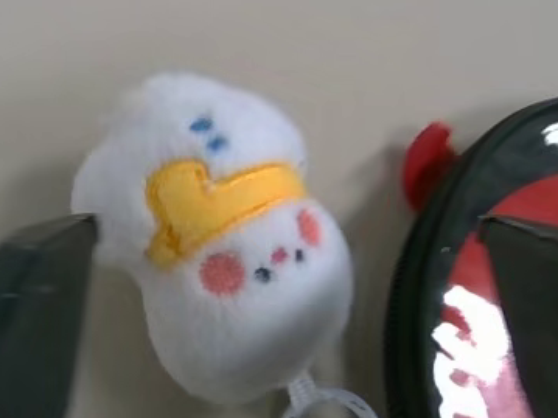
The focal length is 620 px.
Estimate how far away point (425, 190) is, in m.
0.166
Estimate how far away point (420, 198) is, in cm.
16.6
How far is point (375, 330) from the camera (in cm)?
15.0
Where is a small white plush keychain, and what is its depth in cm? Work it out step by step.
Position in the image: (218, 252)
Opposite edges: (151, 338), (344, 241)
Apparent size = sqrt((344 - 151)^2 + (338 - 241)^2) = 216 px
Actual size: about 4.4 cm
Depth = focal length * actual size / apparent size = 620 * 4.4 / 216 = 12.6 cm
